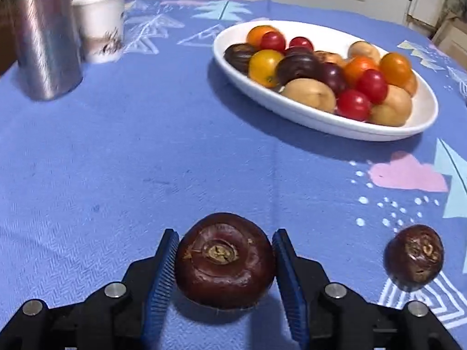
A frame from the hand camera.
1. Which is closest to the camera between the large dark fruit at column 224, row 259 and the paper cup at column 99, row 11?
The large dark fruit is closer.
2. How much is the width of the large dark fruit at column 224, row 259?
It measures about 0.040 m.
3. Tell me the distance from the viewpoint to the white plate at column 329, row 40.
0.355 m, roughly.
